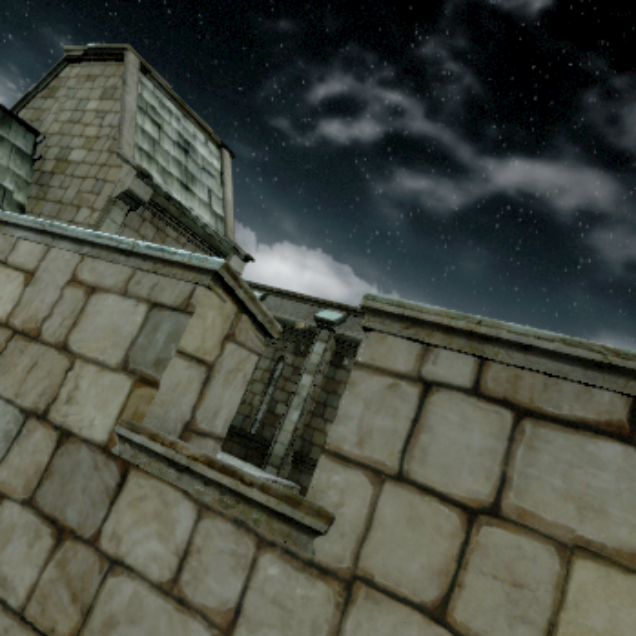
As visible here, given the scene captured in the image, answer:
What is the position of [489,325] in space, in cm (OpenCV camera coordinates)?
(64, 2, 215)

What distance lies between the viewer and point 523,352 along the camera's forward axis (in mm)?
2076

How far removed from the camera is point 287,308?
62.4ft

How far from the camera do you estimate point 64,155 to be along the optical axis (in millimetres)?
13504

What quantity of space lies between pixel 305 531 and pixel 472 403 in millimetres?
757

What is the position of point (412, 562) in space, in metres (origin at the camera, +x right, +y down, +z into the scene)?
(0.32, 0.79, 2.03)

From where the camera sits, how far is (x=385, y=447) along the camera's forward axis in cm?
220

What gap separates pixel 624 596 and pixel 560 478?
341mm

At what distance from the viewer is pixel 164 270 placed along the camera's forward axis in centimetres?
302

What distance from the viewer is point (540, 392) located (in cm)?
201

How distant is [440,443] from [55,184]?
13.3 m

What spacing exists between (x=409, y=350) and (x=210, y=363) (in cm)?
115

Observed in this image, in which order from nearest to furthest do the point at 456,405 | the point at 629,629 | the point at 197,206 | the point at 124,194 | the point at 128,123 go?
the point at 629,629 < the point at 456,405 < the point at 124,194 < the point at 128,123 < the point at 197,206

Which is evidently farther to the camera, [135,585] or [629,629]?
[135,585]

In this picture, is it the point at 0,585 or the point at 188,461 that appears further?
the point at 0,585

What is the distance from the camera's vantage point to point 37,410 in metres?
3.08

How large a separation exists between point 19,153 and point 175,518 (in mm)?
13660

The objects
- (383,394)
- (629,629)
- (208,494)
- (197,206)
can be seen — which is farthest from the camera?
(197,206)

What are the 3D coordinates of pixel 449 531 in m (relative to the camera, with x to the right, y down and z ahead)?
(0.43, 0.68, 2.00)

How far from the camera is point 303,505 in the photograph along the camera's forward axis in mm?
2251

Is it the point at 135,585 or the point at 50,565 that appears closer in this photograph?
the point at 135,585

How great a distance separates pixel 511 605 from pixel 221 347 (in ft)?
5.74

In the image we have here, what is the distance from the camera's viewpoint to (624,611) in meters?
1.73
